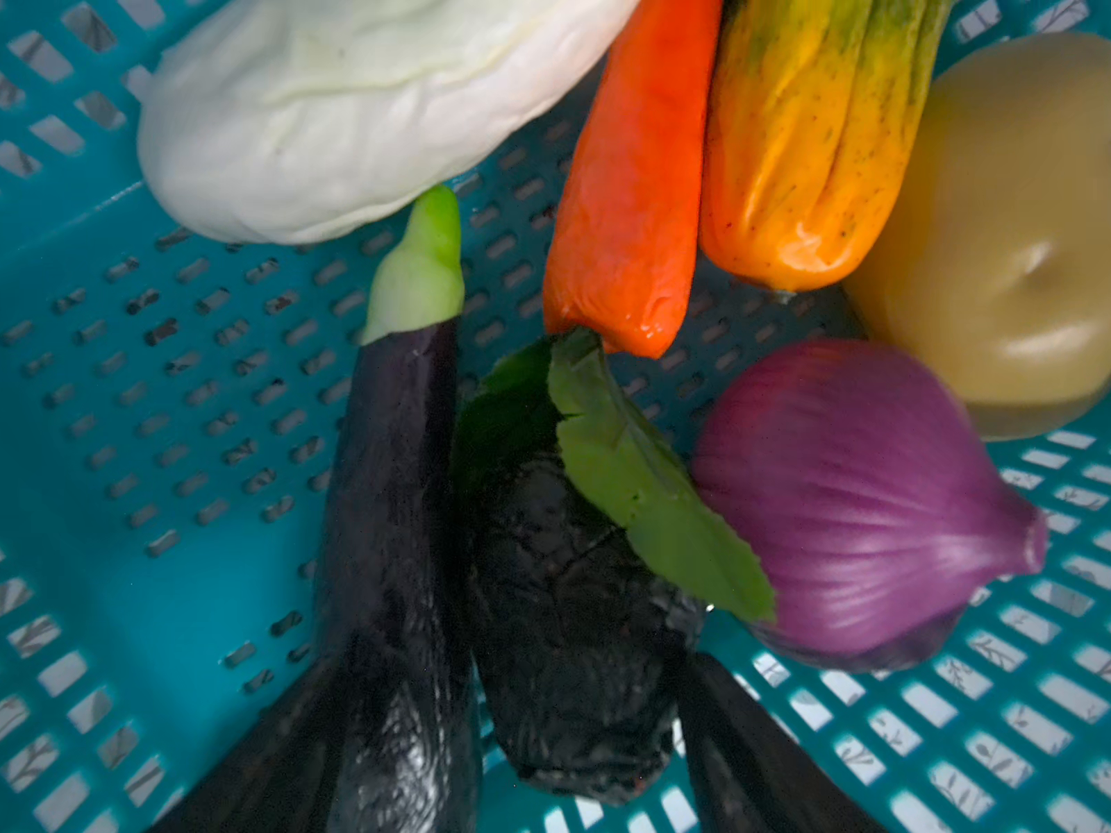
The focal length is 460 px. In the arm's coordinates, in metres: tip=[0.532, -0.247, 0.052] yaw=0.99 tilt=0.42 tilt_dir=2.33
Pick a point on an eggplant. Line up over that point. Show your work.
Eggplant: at (360, 753)
Going straight down, the gripper lands at: (509, 681)
Offset right in the image ≈ -0.028 m
Offset up in the image ≈ -0.005 m
Image right, in the arm's axes = (cos(yaw), sin(yaw)) = (cos(0.99), sin(0.99)) = (0.549, 0.836)
Image up, in the arm's axes = (-sin(yaw), cos(yaw)) = (-0.836, 0.549)
Move = offset right · image right + offset up · image up = -0.028 · (0.549, 0.836) + (-0.005) · (-0.836, 0.549) = (-0.011, -0.026) m
Target = tip + move = (0.532, -0.247) + (-0.011, -0.026) = (0.521, -0.273) m
Distance to move = √((-0.011)² + (-0.026)²) = 0.028 m
Lined up already (within 0.02 m)? 0.028 ≥ 0.02, so no
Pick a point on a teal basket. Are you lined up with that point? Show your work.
Teal basket: at (119, 366)
Going straight down, the gripper lands at: (509, 681)
Offset right in the image ≈ -0.099 m
Offset up in the image ≈ 0.060 m
Image right, in the arm's axes = (cos(yaw), sin(yaw)) = (cos(0.99), sin(0.99)) = (0.549, 0.836)
Image up, in the arm's axes = (-sin(yaw), cos(yaw)) = (-0.836, 0.549)
Move = offset right · image right + offset up · image up = -0.099 · (0.549, 0.836) + 0.060 · (-0.836, 0.549) = (-0.105, -0.050) m
Target = tip + move = (0.532, -0.247) + (-0.105, -0.050) = (0.427, -0.297) m
Distance to move = √((-0.105)² + (-0.050)²) = 0.116 m
Lined up (within 0.02 m)? 0.116 ≥ 0.02, so no
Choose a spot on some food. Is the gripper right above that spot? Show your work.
Food: at (823, 71)
Going straight down, the gripper lands at: (509, 681)
Offset right in the image ≈ 0.067 m
Offset up in the image ≈ 0.118 m
Image right, in the arm's axes = (cos(yaw), sin(yaw)) = (cos(0.99), sin(0.99)) = (0.549, 0.836)
Image up, in the arm's axes = (-sin(yaw), cos(yaw)) = (-0.836, 0.549)
Move = offset right · image right + offset up · image up = 0.067 · (0.549, 0.836) + 0.118 · (-0.836, 0.549) = (-0.062, 0.121) m
Target = tip + move = (0.532, -0.247) + (-0.062, 0.121) = (0.470, -0.126) m
Distance to move = √((-0.062)² + 0.121²) = 0.136 m
Lined up (within 0.02 m)? 0.136 ≥ 0.02, so no
